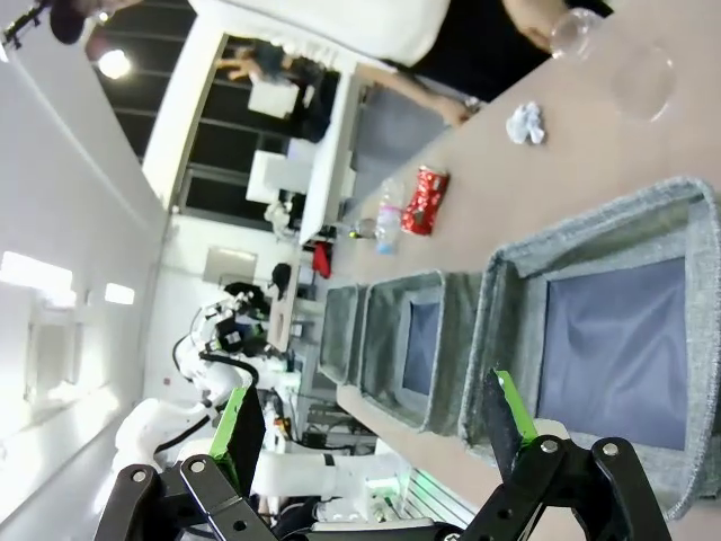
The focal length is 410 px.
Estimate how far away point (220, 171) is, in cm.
561.3
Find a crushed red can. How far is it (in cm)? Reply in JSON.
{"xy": [432, 180], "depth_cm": 70.5}
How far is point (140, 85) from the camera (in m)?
4.716
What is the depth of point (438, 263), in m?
0.708
